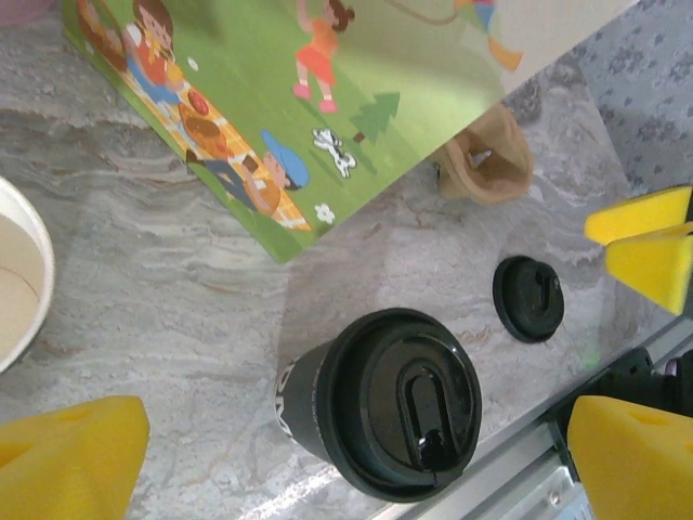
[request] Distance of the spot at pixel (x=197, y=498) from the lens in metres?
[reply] Roughly 0.245 meters.
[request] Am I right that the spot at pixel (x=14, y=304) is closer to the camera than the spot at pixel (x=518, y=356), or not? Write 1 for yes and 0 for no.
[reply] 1
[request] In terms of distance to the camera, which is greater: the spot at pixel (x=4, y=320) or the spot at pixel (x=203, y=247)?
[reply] The spot at pixel (x=203, y=247).
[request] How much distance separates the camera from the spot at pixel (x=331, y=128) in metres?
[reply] Roughly 0.192 meters.
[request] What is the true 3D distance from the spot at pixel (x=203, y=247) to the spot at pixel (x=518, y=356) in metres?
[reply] Roughly 0.303 meters.
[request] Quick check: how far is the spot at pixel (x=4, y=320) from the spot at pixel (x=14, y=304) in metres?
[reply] Roughly 0.009 meters.
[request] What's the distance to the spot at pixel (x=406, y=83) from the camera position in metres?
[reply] Roughly 0.157 meters.
